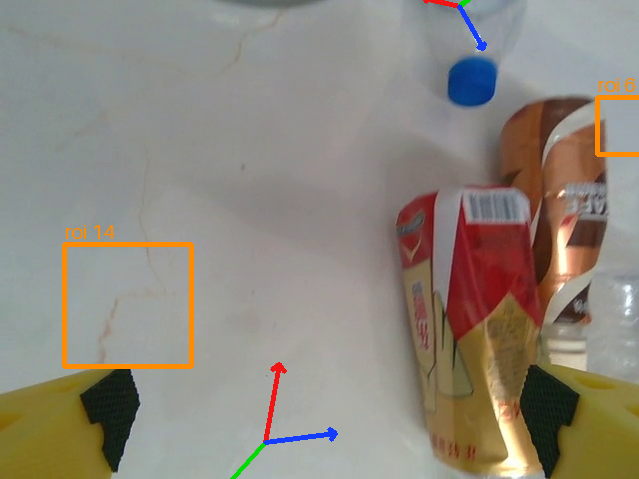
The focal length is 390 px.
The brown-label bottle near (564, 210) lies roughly 0.20 metres from the fingertips.
